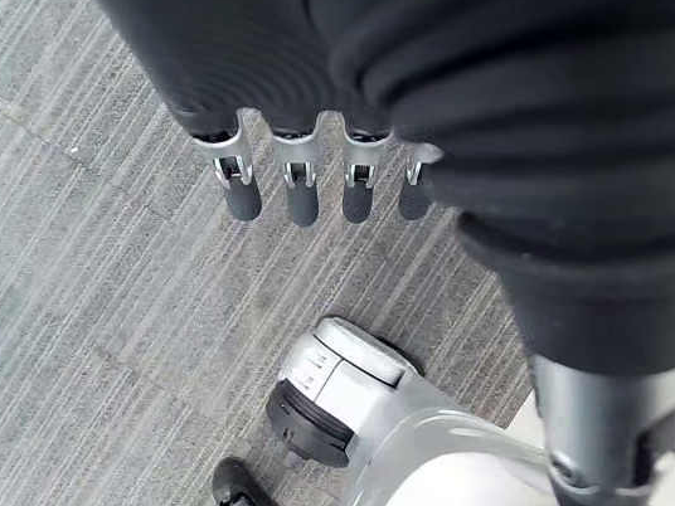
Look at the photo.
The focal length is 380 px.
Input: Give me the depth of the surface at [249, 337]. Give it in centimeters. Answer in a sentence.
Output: The depth of the surface at [249, 337] is 58 cm.
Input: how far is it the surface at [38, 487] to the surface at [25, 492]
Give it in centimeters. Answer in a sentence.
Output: In the real scene, the surface at [38, 487] and the surface at [25, 492] are separated by 2 cm, point to point.
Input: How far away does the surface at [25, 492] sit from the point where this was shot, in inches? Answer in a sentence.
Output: The camera is separated from the surface at [25, 492] by 23 in.
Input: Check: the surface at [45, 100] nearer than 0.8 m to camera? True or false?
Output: True.
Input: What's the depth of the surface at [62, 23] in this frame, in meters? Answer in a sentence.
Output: The distance between the lens and the surface at [62, 23] is 0.59 m.
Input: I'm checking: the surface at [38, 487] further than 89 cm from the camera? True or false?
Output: False.
